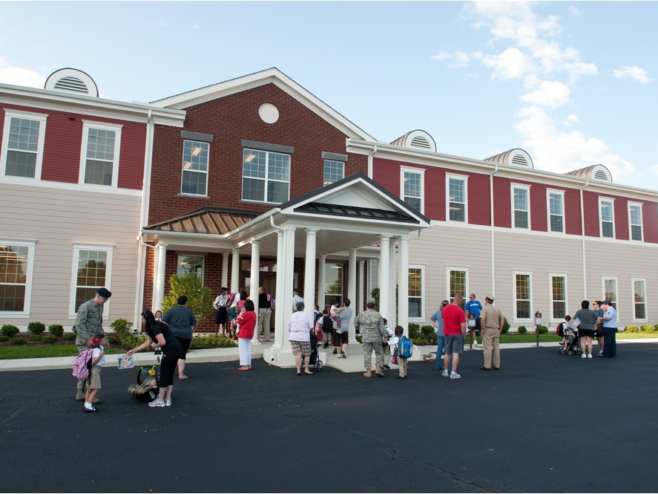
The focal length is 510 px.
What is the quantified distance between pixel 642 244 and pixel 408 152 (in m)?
15.1

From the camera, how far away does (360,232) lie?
1320 cm

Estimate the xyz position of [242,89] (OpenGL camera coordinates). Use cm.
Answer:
(-321, 586, -1878)

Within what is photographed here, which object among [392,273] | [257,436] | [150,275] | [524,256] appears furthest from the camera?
[524,256]

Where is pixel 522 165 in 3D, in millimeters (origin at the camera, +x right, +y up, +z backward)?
(9267, 3909, -24348)

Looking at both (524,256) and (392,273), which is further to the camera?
(524,256)

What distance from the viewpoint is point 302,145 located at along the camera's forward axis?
19469 millimetres

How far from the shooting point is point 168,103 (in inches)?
687

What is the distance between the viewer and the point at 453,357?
11.1 metres

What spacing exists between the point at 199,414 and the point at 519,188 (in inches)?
808

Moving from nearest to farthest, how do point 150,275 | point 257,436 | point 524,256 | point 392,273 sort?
point 257,436, point 392,273, point 150,275, point 524,256

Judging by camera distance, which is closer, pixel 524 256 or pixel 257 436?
pixel 257 436

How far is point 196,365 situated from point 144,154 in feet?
28.2

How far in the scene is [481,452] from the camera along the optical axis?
19.0 feet

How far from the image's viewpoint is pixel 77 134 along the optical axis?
16487 mm

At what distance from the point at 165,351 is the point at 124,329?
8.83 meters

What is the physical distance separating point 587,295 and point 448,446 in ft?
72.5

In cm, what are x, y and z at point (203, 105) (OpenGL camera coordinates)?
(-452, 508, -1813)

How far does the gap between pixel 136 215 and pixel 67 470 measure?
13.0 meters

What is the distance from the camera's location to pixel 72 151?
1638cm

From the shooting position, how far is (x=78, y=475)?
4835 mm

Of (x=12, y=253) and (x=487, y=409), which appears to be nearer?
(x=487, y=409)

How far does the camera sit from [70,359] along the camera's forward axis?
11867 mm
